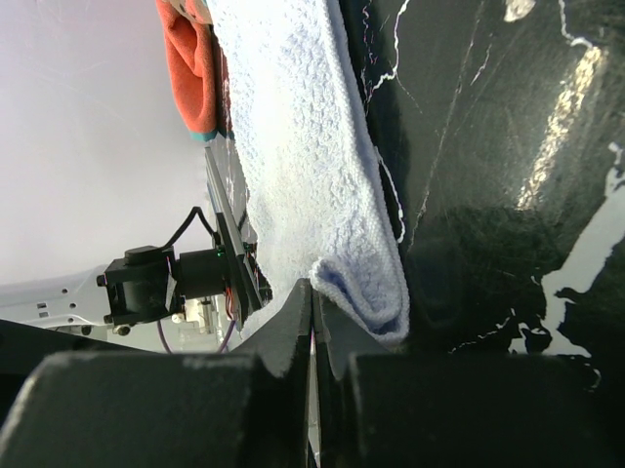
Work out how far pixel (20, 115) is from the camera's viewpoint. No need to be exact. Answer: 58 cm.
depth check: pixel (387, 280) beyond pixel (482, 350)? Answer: Yes.
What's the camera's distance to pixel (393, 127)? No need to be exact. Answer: 11 cm.
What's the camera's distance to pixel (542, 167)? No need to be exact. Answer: 7 cm.
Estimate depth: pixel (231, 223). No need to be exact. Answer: 49 cm.
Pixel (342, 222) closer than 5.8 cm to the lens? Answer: No.
